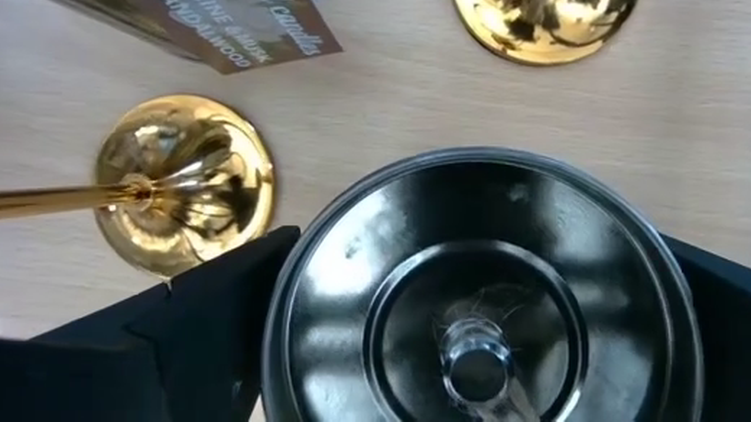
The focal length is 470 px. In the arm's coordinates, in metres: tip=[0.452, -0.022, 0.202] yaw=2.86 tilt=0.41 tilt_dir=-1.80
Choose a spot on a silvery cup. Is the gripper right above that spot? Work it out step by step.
Silvery cup: at (481, 299)
Going straight down, the gripper lands at: (463, 248)
Gap right in the image ≈ 0.001 m
Gap up in the image ≈ -0.005 m
Image right, in the arm's axes = (cos(yaw), sin(yaw)) = (cos(2.86), sin(2.86)) = (-0.961, 0.278)
Image up, in the arm's axes = (-sin(yaw), cos(yaw)) = (-0.278, -0.961)
Move = gap right × image right + gap up × image up = 0.001 × (-0.961, 0.278) + (-0.005) × (-0.278, -0.961) = (0.000, 0.005) m
New position = tip + move = (0.452, -0.022) + (0.000, 0.005) = (0.452, -0.017) m
Length of the move = √(0.000² + 0.005²) = 0.005 m
Lined up (within 0.02 m)? 0.005 < 0.02, so yes
